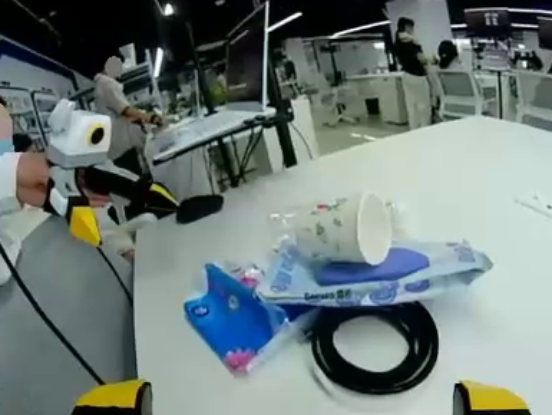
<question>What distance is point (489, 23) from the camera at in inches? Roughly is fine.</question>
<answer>89 in.</answer>
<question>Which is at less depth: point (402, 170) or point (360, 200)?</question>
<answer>Point (360, 200).</answer>
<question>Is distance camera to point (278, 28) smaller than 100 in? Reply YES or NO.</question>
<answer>NO.</answer>
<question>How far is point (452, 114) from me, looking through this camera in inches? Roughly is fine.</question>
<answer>101 in.</answer>
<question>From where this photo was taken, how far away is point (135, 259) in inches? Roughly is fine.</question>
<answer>19 in.</answer>
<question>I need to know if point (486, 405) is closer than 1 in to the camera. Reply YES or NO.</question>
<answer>NO.</answer>
